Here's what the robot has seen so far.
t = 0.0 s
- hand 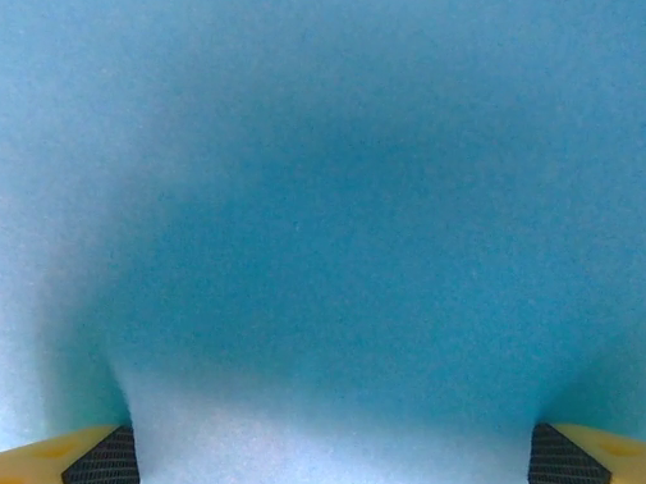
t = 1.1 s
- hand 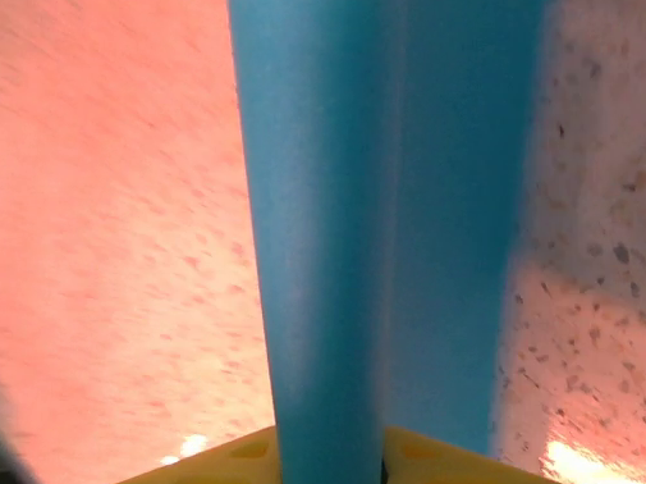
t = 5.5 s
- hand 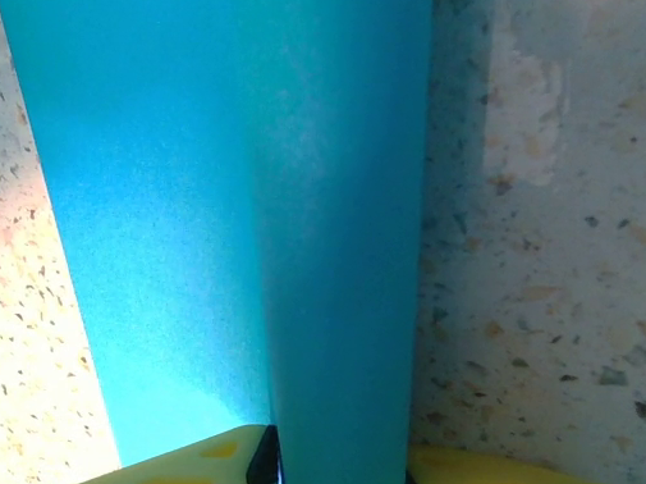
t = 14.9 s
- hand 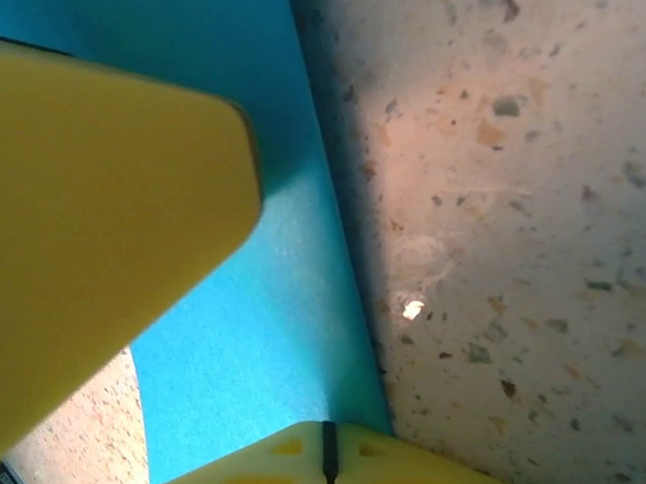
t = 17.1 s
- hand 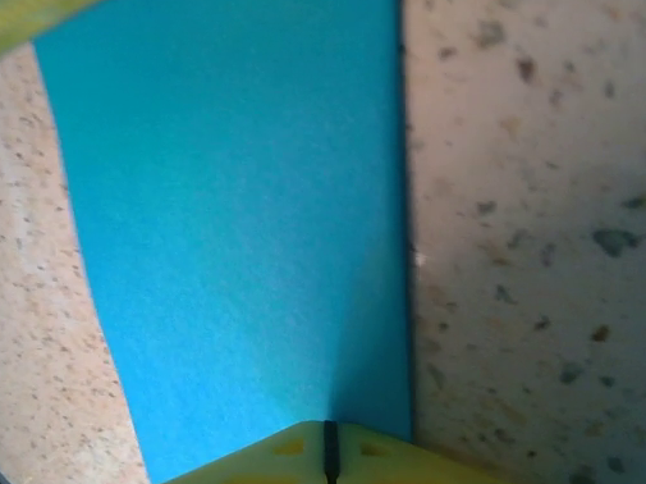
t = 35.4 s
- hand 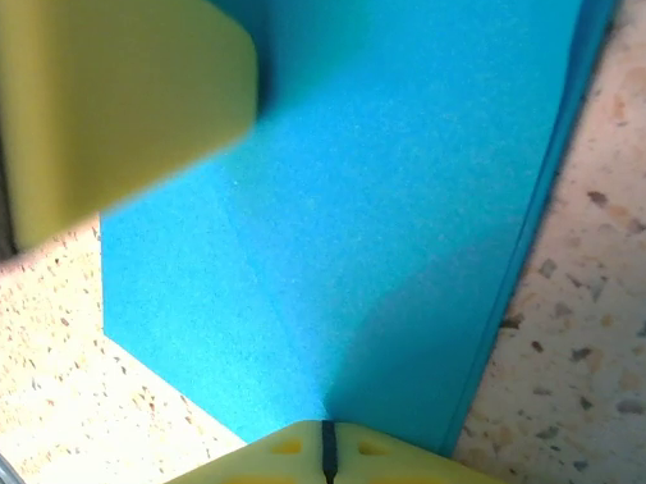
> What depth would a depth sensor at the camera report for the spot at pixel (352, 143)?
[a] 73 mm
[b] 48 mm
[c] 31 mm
[a] 73 mm
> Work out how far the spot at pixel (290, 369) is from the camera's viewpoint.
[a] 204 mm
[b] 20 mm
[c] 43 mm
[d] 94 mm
[d] 94 mm
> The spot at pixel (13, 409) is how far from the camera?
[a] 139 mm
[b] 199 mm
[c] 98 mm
[b] 199 mm
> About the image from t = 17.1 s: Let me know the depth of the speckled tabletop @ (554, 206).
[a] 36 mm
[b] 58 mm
[b] 58 mm
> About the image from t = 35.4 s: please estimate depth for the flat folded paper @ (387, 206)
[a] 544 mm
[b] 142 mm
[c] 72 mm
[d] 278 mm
[c] 72 mm
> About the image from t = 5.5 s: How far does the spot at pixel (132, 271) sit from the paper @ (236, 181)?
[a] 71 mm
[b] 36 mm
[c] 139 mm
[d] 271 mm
[b] 36 mm
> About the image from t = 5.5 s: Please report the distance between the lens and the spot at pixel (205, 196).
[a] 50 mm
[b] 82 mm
[b] 82 mm
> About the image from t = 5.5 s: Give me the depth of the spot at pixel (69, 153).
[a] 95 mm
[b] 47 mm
[a] 95 mm
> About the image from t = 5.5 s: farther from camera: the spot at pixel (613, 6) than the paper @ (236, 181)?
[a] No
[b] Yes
[a] No
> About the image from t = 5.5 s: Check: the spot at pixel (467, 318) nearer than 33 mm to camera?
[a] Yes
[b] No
[b] No
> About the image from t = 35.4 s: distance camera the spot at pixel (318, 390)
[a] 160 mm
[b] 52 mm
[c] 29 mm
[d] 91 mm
[d] 91 mm
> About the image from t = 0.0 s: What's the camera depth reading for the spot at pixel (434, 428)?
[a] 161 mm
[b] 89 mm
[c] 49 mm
[b] 89 mm
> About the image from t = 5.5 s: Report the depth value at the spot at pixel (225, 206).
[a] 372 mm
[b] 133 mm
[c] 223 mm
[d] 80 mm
[d] 80 mm
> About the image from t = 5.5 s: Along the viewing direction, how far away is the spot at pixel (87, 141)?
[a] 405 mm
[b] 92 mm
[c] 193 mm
[b] 92 mm
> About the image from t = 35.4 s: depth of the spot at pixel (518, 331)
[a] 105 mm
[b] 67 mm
[b] 67 mm
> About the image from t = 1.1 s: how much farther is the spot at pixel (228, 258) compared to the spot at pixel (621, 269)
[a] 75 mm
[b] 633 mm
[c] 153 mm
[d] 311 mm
[a] 75 mm
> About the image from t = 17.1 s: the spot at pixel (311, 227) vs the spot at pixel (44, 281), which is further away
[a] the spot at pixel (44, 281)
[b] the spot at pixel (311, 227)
[a] the spot at pixel (44, 281)
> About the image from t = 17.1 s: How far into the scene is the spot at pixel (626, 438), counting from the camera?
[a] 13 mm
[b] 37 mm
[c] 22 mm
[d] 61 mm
[d] 61 mm
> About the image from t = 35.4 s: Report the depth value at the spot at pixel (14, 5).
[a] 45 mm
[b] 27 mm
[a] 45 mm
